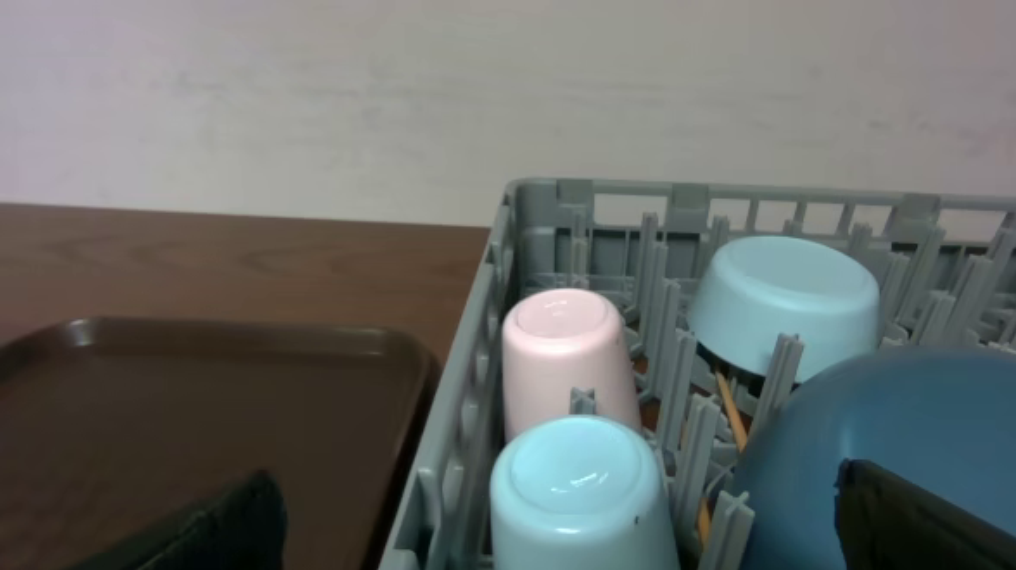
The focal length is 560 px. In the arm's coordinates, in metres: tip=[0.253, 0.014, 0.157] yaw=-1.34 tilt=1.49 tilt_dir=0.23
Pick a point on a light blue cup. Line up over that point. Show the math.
Light blue cup: pixel (581, 524)
Going straight down, the gripper lands: below the picture
Error right in the picture ≈ 0.009 m
Error up in the picture ≈ 0.048 m
Picture right, in the arm's axes = (cos(yaw), sin(yaw)) = (cos(-1.34), sin(-1.34)) = (0.229, -0.973)
Picture up, in the arm's axes = (-sin(yaw), cos(yaw)) = (0.973, 0.229)
Move = error right × picture right + error up × picture up = 0.009 × (0.229, -0.973) + 0.048 × (0.973, 0.229) = (0.049, 0.002) m
New position = tip + move = (0.253, 0.014) + (0.049, 0.002) = (0.302, 0.016) m
Distance to move = √(0.049² + 0.002²) = 0.049 m
Lined up to begin with (within 0.02 m)? 0.049 ≥ 0.02, so no
